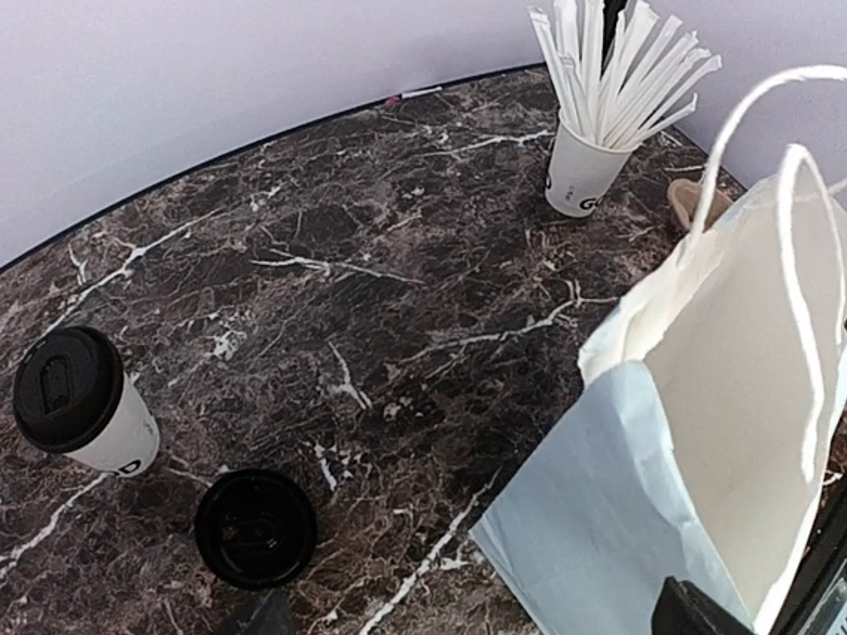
**Question:** sideways offset the black lid at [256, 525] vs gripper
Give it in cm. Answer in JSON. Positive means right.
**Answer:** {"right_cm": -15.4}

**Question:** If the end effector travels 50 centimeters straight along where it's pointed, does it stop short of the black lid at [256, 525]? Answer in JSON.
**Answer:** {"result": false}

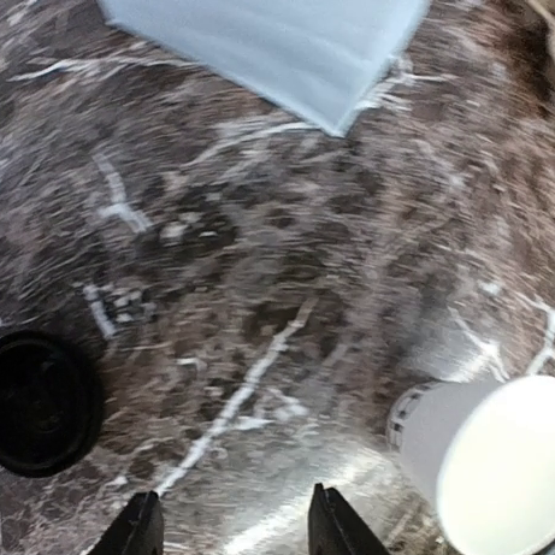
**Question:** sideways offset the cup at [500, 456] vs gripper
Give it in cm. Answer in JSON. Count right as positive.
**Answer:** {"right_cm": 11.0}

**Question:** If the end effector travels 2 centimeters straight along where it's pointed, does it stop short of the cup at [500, 456]? Answer in JSON.
**Answer:** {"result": true}

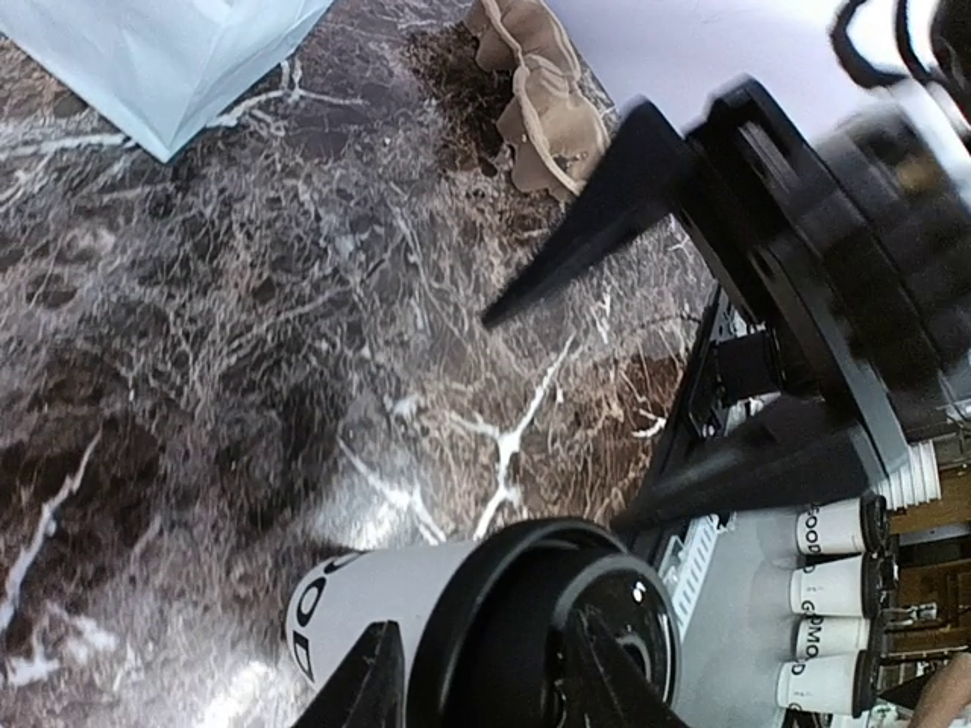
**Question:** sideways offset the bag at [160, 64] vs gripper
Give it in cm. Answer in JSON. Count right as positive.
**Answer:** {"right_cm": -11.2}

**Question:** If the end effector travels 20 centimeters straight along where it's pointed, does it stop short of the bag? Answer in JSON.
**Answer:** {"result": false}

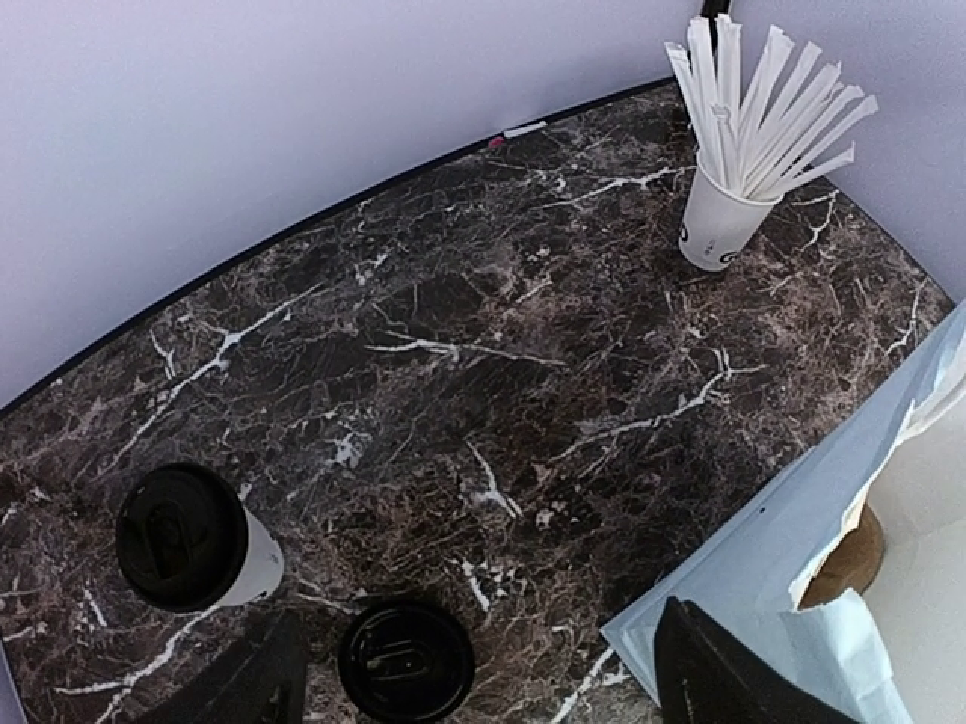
**Question:** sideways offset the black lid at [183, 528] vs gripper
Give it in cm. Answer in JSON. Use signs: + is right.
**Answer:** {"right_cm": -16.0}

**Question:** If the end effector travels 29 centimeters straight along where it's pointed, does it stop short of the black lid at [183, 528]? Answer in JSON.
**Answer:** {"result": false}

